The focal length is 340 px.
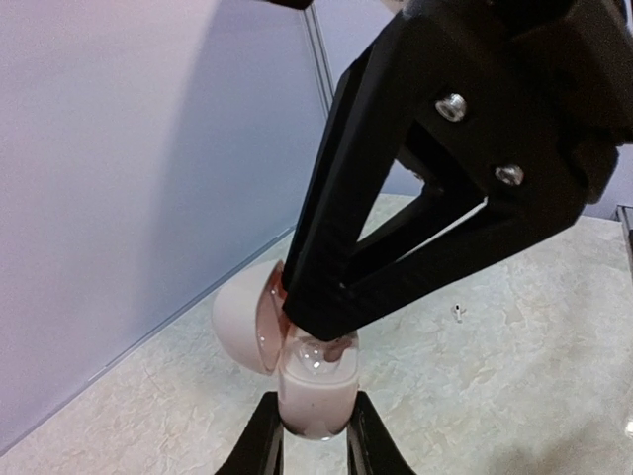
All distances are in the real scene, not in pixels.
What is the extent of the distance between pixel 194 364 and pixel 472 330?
1.325 feet

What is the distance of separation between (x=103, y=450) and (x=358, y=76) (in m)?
0.52

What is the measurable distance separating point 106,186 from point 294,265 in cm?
51.8

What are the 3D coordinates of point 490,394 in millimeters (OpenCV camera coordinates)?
(197, 181, 311)

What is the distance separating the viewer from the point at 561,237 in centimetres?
50.8

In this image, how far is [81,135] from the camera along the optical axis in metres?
0.44

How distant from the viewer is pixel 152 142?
0.54 meters

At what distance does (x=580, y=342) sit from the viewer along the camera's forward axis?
318mm

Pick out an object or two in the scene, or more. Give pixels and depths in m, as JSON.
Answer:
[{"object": "pale pink charging case", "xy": [316, 398], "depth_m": 0.069}]

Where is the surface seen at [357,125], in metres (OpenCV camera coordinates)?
(0.009, -0.022, 0.067)

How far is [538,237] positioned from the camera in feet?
0.23

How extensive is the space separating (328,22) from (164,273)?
72.1 cm

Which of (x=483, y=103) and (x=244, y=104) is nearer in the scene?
(x=483, y=103)

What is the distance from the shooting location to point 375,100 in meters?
0.06

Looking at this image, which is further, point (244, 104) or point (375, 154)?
point (244, 104)

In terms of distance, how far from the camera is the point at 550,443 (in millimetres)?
233

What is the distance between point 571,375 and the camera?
288 millimetres

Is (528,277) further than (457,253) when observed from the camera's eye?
Yes
